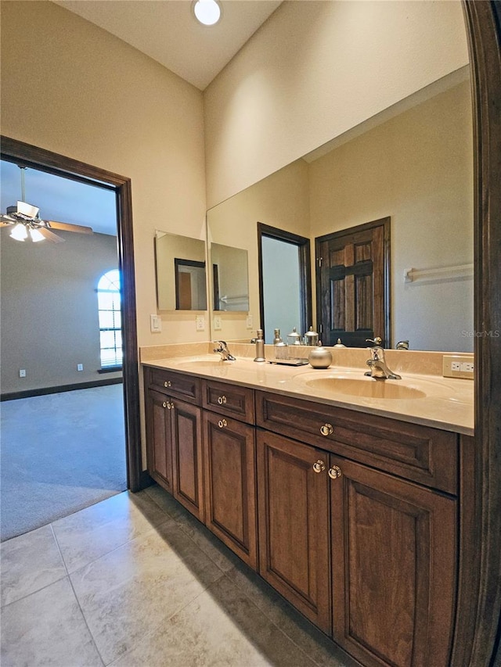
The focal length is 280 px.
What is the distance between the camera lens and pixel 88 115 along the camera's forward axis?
170 cm

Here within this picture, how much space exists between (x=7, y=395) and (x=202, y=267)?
14.6ft

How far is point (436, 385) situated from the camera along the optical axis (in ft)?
3.32

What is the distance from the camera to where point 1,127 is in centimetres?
143

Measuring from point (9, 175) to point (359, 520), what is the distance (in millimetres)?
4601

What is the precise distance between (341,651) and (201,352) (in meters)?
1.75

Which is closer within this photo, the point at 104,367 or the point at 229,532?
the point at 229,532

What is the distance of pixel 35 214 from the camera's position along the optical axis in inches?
115

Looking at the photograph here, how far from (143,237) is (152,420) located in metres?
1.24

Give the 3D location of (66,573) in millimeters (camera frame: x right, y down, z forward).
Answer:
(-840, 1100, 1293)

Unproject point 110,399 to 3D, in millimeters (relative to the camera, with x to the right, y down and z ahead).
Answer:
(-2246, 1069, 4539)

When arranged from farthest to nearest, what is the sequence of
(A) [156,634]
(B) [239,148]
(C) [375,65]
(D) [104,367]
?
(D) [104,367]
(B) [239,148]
(C) [375,65]
(A) [156,634]

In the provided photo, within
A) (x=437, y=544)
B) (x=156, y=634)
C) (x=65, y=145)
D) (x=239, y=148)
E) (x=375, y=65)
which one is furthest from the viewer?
(x=239, y=148)

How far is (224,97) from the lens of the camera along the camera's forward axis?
6.75 feet

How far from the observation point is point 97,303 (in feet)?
18.7

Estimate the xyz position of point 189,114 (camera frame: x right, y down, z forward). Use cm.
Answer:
(-47, -168, 216)

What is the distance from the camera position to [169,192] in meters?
2.07

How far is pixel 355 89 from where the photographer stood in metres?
1.32

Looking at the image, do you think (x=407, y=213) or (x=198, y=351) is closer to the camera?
(x=407, y=213)

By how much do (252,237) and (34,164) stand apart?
1.30m

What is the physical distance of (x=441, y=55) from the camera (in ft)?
3.48

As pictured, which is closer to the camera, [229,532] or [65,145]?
[229,532]

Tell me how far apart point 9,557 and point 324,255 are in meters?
2.22
